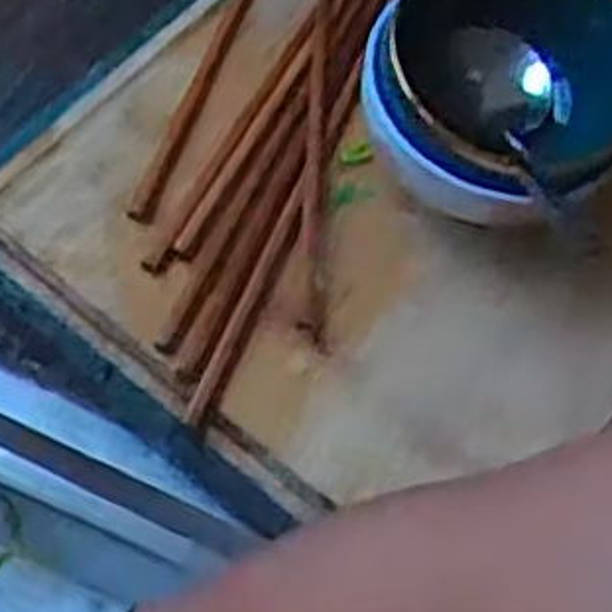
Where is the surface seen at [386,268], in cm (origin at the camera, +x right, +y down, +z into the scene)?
(3.4, -1.6, 51.9)

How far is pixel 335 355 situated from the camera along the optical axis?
50.7cm

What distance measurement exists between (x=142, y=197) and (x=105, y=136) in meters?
0.04

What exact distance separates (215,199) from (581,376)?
0.17 m

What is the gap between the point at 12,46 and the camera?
1.922 ft

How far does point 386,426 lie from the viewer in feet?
1.65

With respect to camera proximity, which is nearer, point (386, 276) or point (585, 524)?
point (585, 524)

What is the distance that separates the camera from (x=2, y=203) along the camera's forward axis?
507 mm

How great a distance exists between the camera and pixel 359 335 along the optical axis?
50.8 cm

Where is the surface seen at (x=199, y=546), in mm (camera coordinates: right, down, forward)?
(-44, 99, 498)

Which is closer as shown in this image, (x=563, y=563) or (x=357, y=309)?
(x=563, y=563)

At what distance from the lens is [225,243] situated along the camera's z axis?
0.52 meters

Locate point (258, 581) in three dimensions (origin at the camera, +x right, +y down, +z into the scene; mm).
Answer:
(-14, 79, 350)

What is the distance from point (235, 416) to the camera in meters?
0.49

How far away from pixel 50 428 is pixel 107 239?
8.4cm

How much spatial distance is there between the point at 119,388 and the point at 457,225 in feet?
0.53

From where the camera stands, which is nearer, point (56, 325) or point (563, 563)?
point (563, 563)

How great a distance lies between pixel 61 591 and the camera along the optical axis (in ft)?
1.84

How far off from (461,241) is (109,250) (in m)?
0.15

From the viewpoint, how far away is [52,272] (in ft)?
1.64

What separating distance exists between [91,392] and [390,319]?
12.9 centimetres
